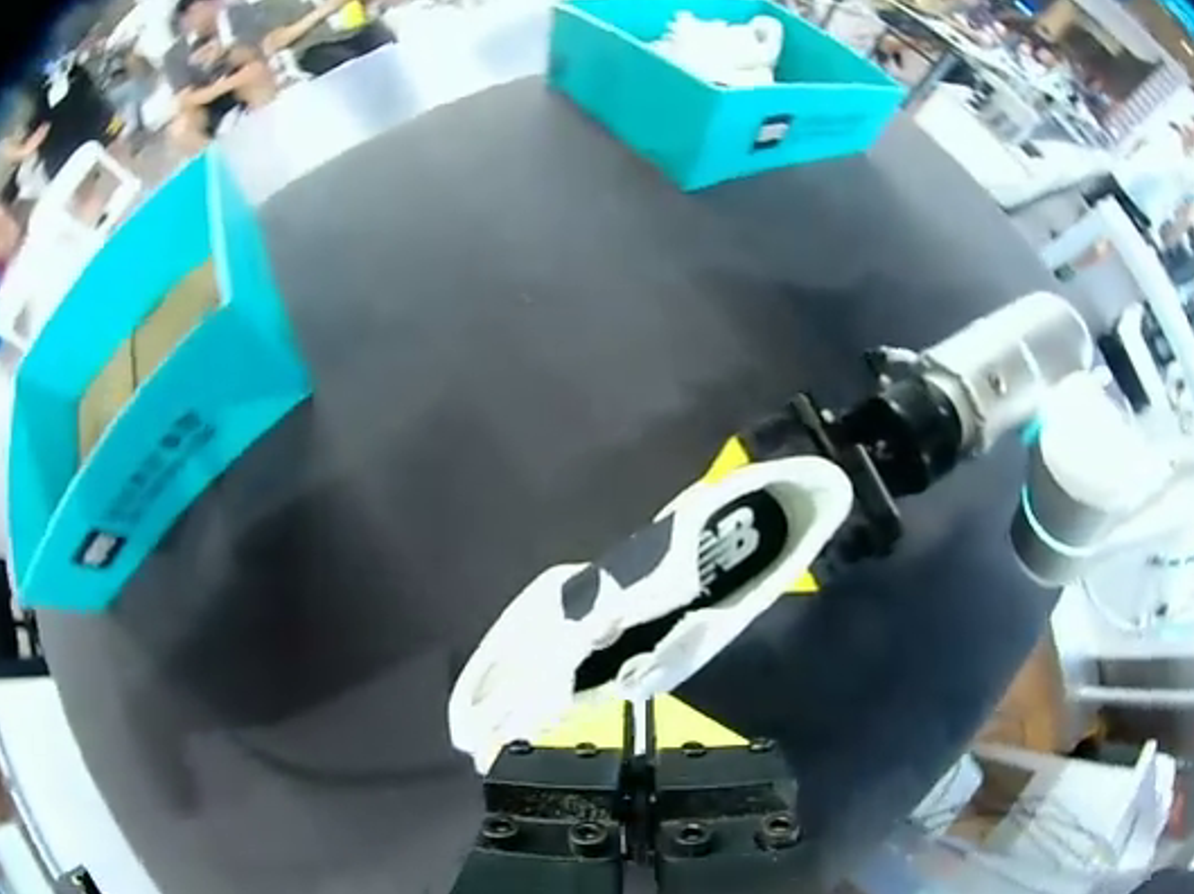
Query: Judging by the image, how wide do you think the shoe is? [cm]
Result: 8.6cm
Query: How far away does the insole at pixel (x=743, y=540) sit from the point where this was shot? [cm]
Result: 31.7cm
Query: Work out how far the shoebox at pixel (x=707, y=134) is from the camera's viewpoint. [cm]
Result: 34.0cm
